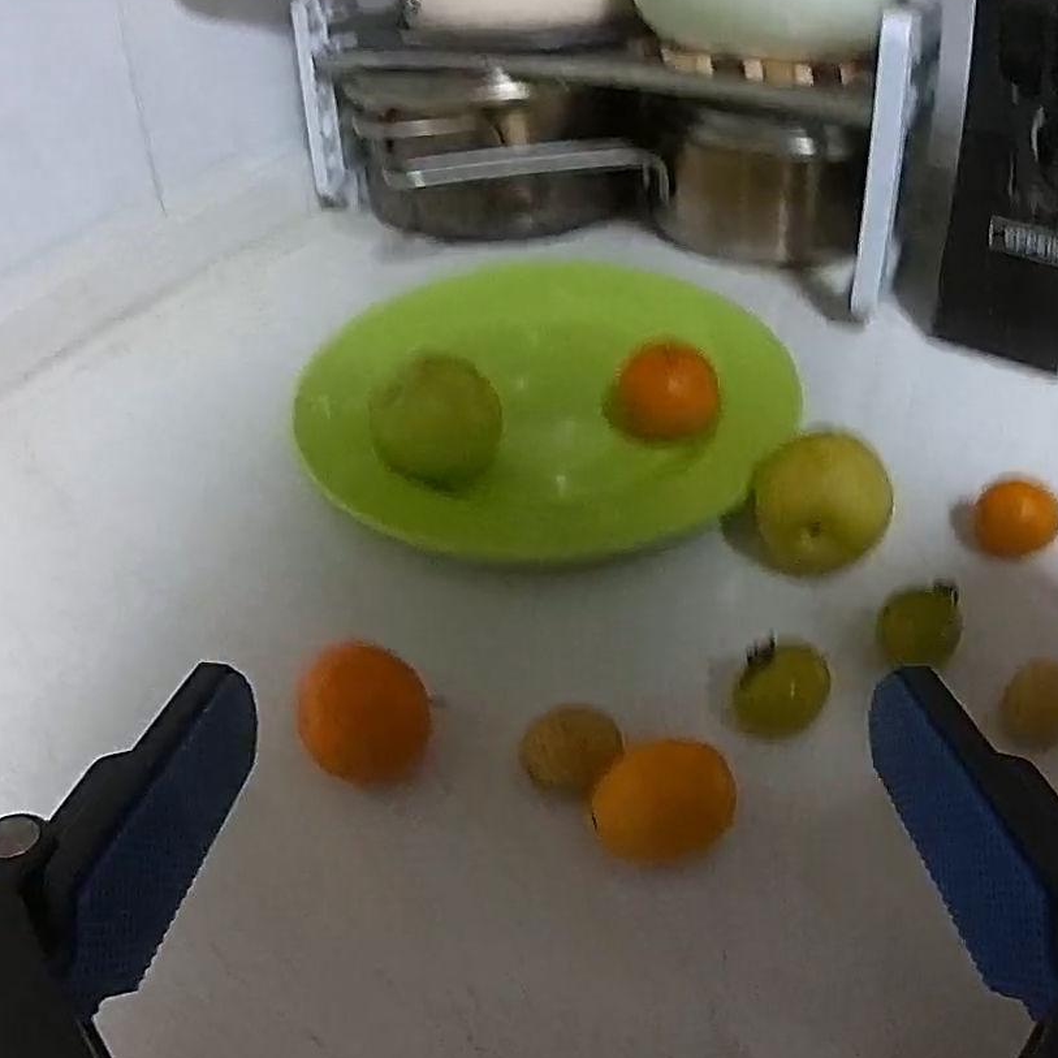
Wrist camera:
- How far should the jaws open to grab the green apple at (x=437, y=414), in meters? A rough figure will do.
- 0.05 m
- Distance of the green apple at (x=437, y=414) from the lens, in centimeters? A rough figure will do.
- 29 cm
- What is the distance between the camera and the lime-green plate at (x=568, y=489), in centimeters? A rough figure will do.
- 31 cm
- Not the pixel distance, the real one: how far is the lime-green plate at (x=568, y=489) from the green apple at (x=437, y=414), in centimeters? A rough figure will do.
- 6 cm
